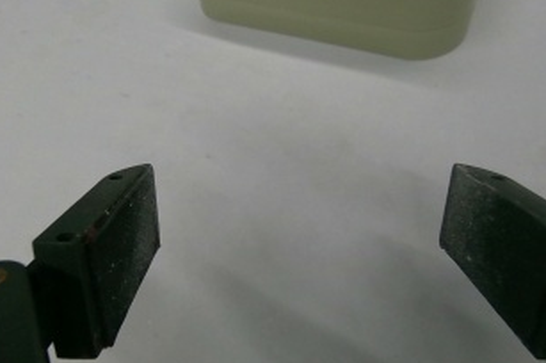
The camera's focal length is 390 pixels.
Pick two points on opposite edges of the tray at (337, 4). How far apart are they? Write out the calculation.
Actual span ~ 11.4 cm
Edge pixels: (203, 9), (473, 9)
Apparent span = 473 - 203 = 270 px
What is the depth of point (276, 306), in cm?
11.4
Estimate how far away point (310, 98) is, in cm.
15.1
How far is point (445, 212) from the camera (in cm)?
11.6
